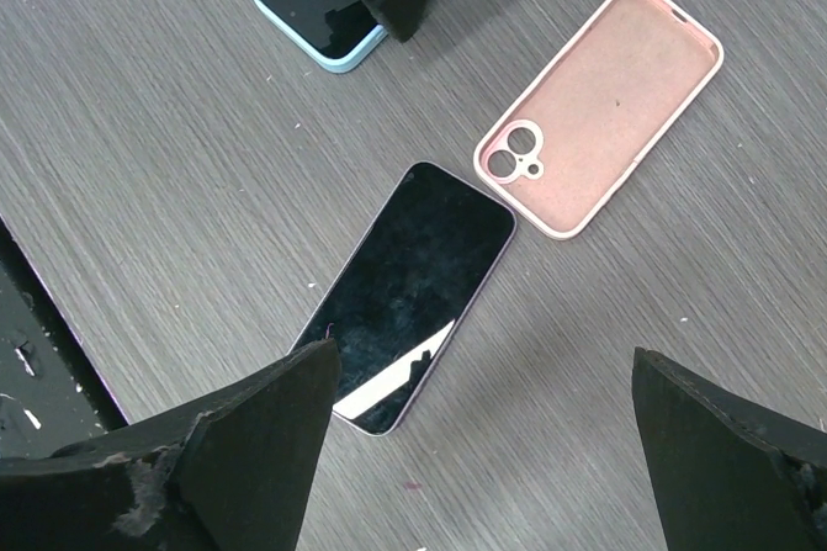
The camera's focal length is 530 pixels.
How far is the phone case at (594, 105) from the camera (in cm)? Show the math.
True size ~ 7.5 cm
Edge pixels: (547, 66), (647, 150)
Size in pixels = sqrt((647 - 547)**2 + (150 - 66)**2) = 131 px
Depth = focal length * true size / size in pixels = 530 * 7.5 / 131 = 30.3 cm
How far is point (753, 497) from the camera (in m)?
0.081
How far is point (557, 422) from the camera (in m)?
0.296
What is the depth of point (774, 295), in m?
0.302
